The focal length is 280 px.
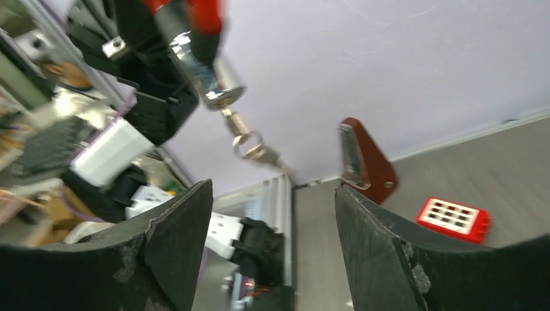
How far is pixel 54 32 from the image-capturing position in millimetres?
593

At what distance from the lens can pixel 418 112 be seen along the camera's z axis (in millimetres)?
695

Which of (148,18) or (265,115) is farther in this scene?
(265,115)

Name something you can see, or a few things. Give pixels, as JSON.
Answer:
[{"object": "ring", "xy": [236, 142]}, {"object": "chrome lock cylinder", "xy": [217, 84]}]

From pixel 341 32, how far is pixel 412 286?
0.612 m

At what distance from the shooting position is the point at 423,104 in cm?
68.2

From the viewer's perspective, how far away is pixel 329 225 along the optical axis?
0.632 m

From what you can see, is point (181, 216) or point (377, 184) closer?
point (181, 216)

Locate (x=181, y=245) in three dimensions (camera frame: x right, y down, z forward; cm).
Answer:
(-3.5, 3.3, 10.4)

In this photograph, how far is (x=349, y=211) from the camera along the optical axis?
11.9cm

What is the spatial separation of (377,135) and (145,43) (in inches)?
25.70

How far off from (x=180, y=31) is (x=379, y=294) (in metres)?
0.194

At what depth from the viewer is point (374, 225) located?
90mm

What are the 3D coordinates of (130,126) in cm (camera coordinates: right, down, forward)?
(-18.1, -3.8, 34.5)

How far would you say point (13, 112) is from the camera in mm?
2943

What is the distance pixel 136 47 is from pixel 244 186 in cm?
70.2

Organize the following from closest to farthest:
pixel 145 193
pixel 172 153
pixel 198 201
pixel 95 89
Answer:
pixel 198 201
pixel 145 193
pixel 95 89
pixel 172 153

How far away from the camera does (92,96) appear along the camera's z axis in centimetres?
68.7
